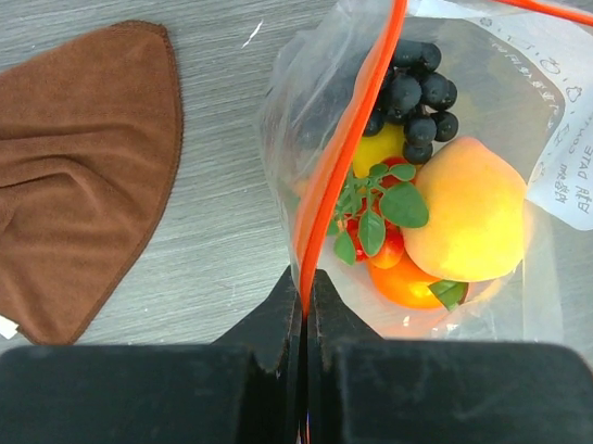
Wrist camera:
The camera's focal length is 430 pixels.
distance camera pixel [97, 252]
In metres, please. The camera is 0.338 metres from pixel [97, 252].
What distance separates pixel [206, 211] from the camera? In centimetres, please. The depth is 34.3 centimetres.
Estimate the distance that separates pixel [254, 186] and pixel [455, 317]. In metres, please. Around 0.212 metres, point to point.
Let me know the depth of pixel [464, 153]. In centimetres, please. The depth is 23.9 centimetres.
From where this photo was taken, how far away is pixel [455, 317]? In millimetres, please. Depth: 374 millimetres.
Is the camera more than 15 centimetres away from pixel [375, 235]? Yes
